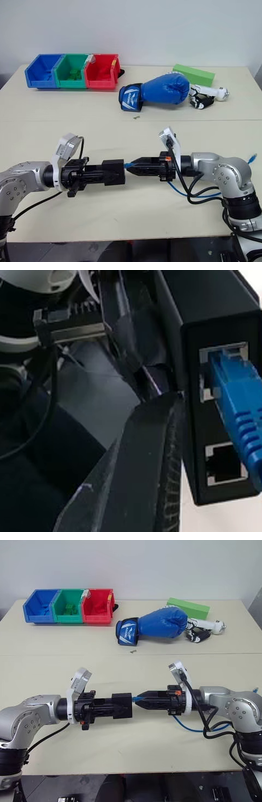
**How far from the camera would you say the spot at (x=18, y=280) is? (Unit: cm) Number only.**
27.7

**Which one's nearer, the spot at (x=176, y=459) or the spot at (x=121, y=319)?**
spot at (x=176, y=459)

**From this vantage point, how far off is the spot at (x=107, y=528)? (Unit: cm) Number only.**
6.5

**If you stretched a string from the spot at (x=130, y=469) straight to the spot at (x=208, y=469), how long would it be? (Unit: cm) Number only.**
6.1

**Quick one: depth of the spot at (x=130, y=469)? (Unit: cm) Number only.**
7.2

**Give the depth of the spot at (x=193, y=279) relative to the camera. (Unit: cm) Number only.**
13.4

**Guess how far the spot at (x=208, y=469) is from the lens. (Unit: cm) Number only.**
12.9

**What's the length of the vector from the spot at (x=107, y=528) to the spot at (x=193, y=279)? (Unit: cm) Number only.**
8.7

